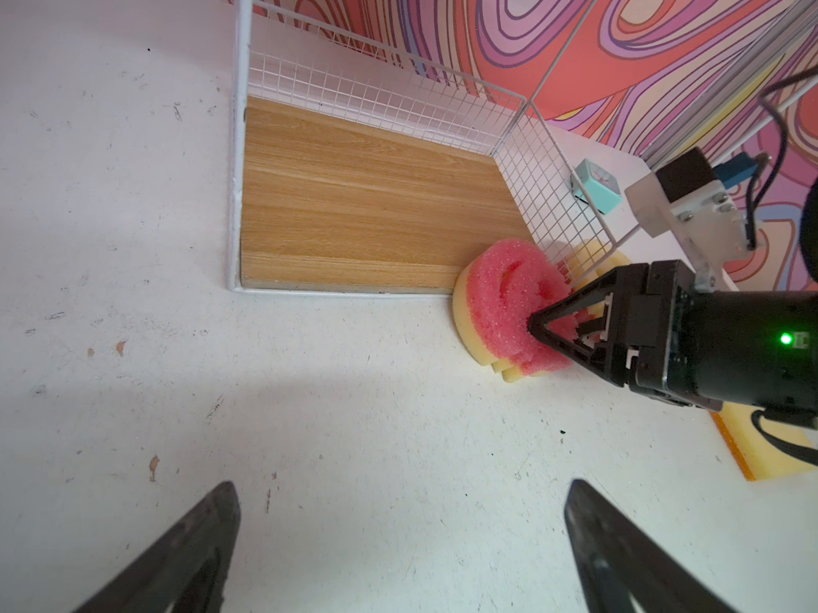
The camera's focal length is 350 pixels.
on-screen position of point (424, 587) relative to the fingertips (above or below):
below
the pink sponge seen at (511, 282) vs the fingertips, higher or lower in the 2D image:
higher
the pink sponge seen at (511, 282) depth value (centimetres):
27.1
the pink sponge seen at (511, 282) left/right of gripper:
right
